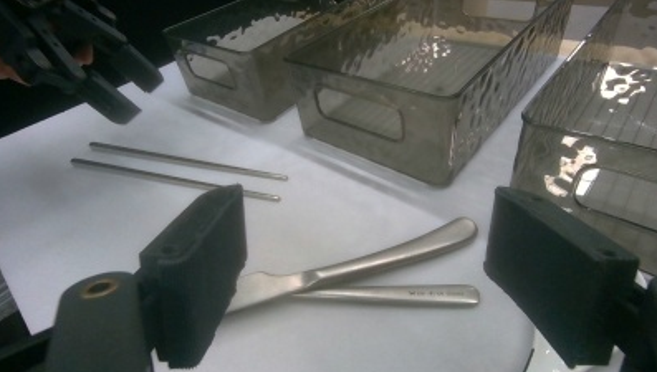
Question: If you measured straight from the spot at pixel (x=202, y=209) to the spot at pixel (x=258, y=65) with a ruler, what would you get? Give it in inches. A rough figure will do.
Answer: Somewhere around 11 inches.

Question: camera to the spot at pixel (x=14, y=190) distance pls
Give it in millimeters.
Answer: I'd say 350 millimeters.

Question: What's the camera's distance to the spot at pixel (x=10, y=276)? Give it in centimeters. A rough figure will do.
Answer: It's roughly 27 centimeters from the lens.

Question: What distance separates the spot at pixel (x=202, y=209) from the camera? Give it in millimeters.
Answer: Its depth is about 84 millimeters.

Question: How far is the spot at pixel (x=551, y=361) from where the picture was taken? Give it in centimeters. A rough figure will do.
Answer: The spot at pixel (x=551, y=361) sits about 17 centimeters away.

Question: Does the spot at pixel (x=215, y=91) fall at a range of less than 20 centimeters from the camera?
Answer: No.

